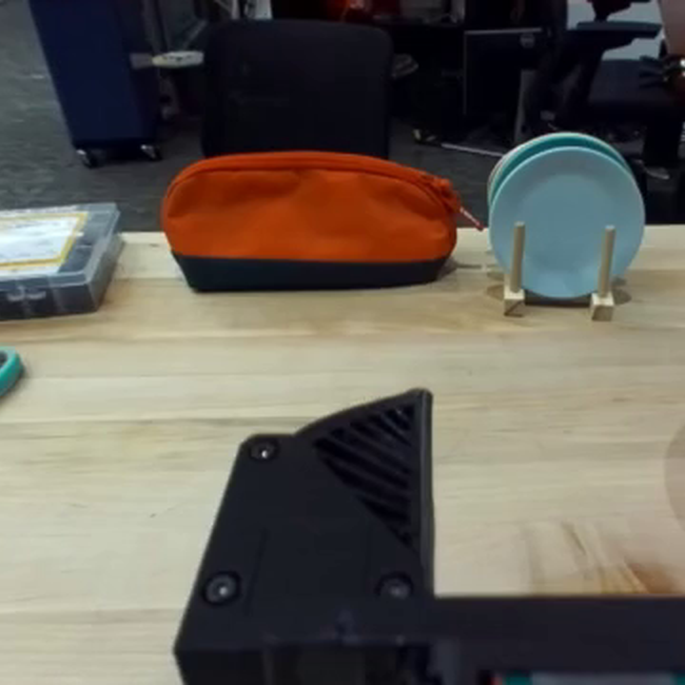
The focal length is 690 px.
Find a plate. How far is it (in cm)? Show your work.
Pixel: (569, 191)
Endpoints: (489, 223), (644, 223)
Size in pixels = 644 − 489 = 155 px
Real size ≈ 11.4 cm
Depth = focal length × real size / size in pixels = 690 × 11.4 / 155 = 50.7 cm
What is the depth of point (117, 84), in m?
2.812
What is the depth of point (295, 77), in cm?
140.6
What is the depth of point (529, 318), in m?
0.539
